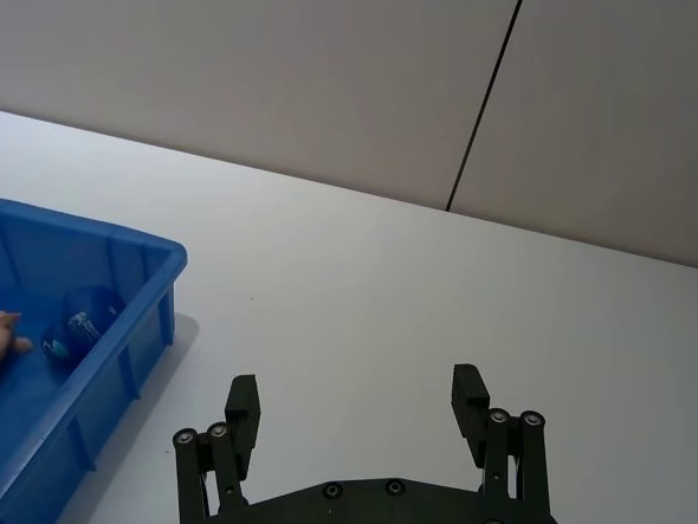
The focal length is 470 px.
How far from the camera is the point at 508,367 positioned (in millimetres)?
370

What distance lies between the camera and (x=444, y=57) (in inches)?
18.08

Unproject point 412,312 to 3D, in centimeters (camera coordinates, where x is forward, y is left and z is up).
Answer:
(39.8, -5.4, -4.3)

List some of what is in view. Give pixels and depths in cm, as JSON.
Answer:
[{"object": "box", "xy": [97, 228], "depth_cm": 29.0}]

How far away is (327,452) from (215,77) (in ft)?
1.32

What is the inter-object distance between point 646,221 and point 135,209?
0.55 m

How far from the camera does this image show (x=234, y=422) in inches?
5.98

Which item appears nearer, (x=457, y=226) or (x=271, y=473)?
(x=271, y=473)

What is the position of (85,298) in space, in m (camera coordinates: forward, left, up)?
(0.278, 0.160, -0.022)

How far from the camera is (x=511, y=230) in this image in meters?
0.54

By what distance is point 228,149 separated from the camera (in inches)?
21.45

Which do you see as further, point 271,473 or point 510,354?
point 510,354

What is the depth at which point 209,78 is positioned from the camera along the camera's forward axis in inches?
19.63

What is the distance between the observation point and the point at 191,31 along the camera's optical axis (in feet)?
1.55

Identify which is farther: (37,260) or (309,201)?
(309,201)

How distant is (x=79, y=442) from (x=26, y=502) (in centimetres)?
3.5

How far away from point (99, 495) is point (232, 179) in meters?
0.35

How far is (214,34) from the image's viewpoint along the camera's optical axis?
1.550ft
